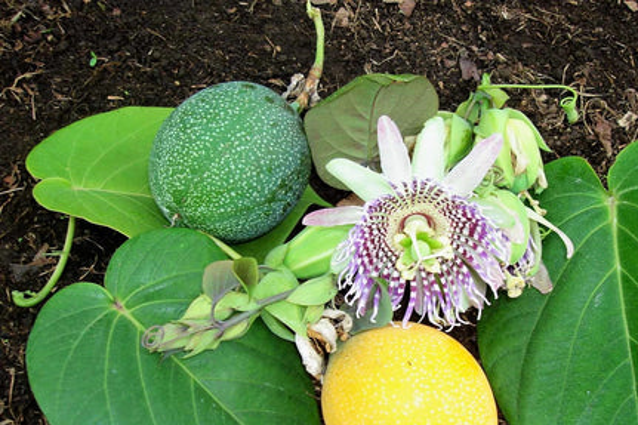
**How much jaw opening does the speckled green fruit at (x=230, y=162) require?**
6.1 centimetres

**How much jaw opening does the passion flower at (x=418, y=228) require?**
8.5 centimetres

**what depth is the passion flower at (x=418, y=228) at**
47.2 centimetres

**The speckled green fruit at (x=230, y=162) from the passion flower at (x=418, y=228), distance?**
7.8 centimetres

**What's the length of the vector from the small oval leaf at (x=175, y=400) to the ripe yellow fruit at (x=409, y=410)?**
9.2 centimetres

